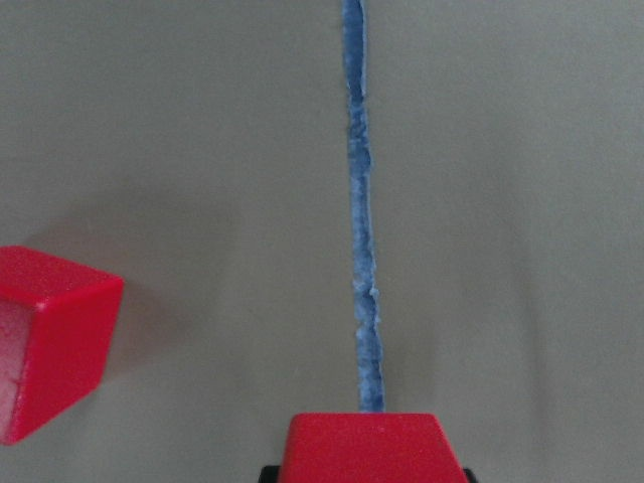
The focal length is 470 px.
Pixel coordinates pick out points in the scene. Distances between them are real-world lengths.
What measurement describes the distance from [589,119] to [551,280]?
0.061 m

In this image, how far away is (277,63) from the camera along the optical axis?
0.178m

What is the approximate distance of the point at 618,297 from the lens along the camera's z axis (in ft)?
0.577

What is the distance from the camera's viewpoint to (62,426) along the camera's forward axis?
0.197m

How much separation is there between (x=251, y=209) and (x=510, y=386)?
0.123 m

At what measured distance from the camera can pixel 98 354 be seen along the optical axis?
0.184 meters

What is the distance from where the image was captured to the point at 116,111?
7.27 inches

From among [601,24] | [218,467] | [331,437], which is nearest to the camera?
[331,437]

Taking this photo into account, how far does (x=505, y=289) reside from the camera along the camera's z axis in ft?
0.586

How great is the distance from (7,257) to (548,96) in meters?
0.210

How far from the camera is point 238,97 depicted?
0.592 feet

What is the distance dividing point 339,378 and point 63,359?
100 millimetres

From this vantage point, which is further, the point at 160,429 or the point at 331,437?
the point at 160,429

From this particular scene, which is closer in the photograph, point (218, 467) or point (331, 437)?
point (331, 437)

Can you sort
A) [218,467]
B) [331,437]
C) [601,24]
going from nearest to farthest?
[331,437], [601,24], [218,467]

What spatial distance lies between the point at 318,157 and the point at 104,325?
0.106m

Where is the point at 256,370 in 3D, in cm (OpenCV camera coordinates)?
(-2.7, 5.3, 18.8)

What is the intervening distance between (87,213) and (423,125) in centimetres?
13.8

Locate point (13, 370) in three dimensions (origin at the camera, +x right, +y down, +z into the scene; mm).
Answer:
(-94, 40, 140)

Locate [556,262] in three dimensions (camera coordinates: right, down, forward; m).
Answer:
(0.089, 0.008, 0.176)

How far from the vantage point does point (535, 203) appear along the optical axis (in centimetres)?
17.5

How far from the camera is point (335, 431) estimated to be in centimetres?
13.8
